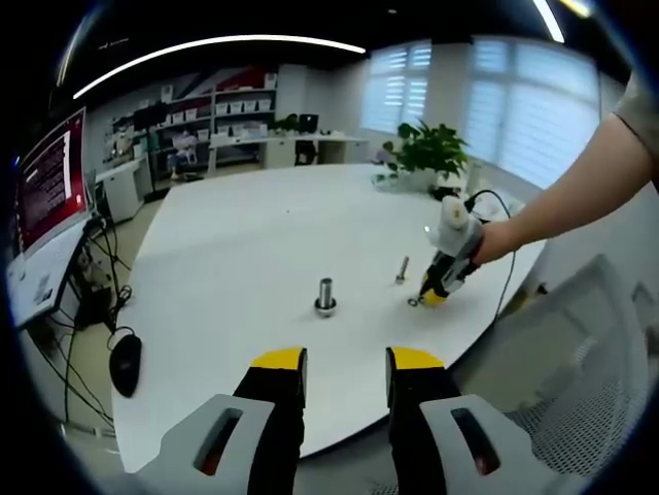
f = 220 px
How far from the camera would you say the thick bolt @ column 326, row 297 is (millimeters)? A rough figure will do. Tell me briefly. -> Roughly 329 mm from the viewpoint.
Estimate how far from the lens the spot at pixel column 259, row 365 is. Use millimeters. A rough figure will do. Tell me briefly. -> 81 mm or so.
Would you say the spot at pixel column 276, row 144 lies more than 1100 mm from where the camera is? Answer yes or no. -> Yes.
